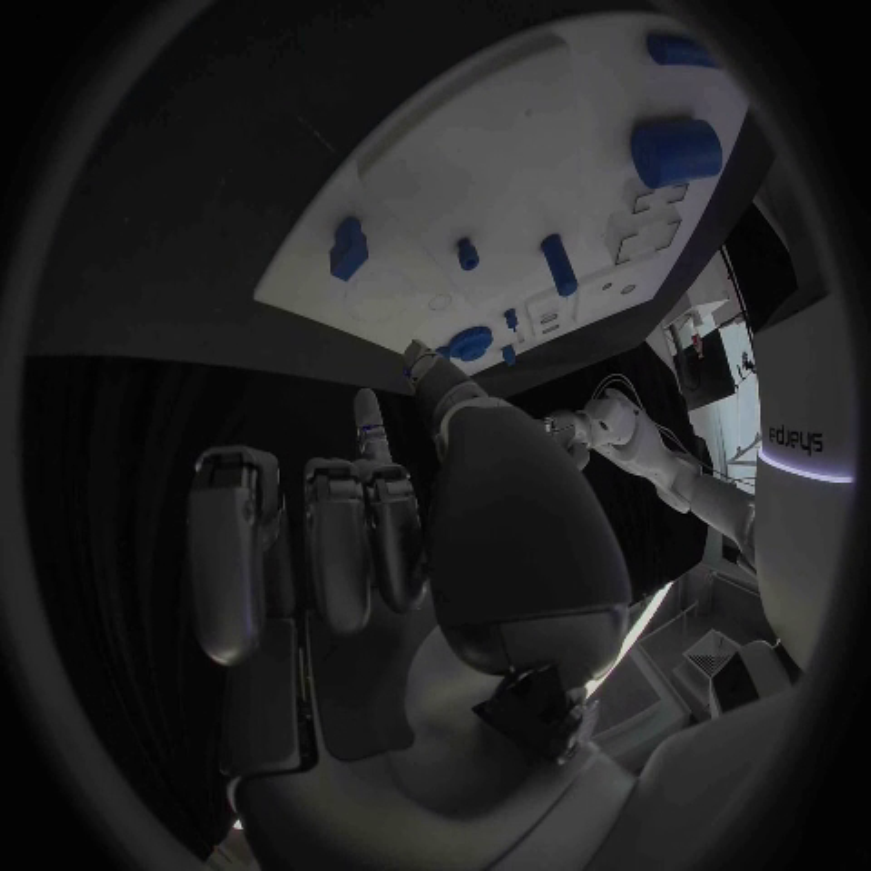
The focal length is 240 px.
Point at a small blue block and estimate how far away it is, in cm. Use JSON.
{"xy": [349, 253], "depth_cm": 11.3}
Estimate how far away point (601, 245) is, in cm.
17.4
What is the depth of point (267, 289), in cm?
14.5
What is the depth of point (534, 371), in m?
0.575
